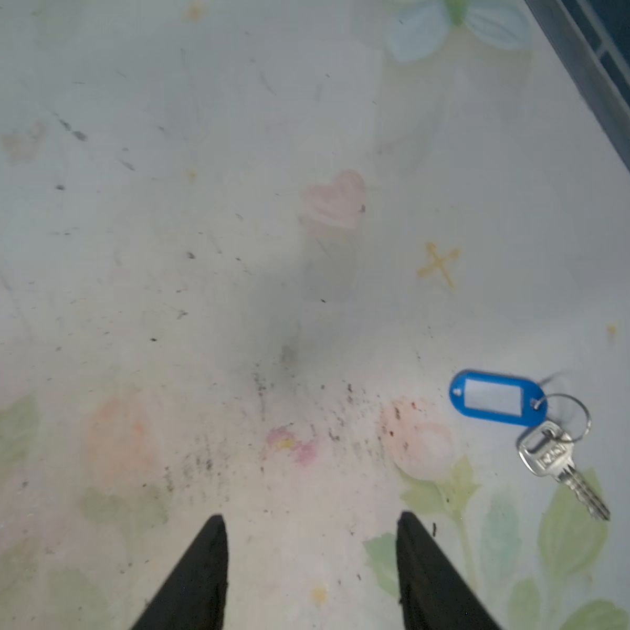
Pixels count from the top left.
Operator: If a marble started at the key located at (545,453) and rolled straight toward the left edge of the photo, would it cross the photo's centre line?
Robot: yes
Operator: With pixel x increasing to the right, is the image centre's x minus the blue tag located at (489,397)'s x-coordinate positive or negative?
Robot: negative
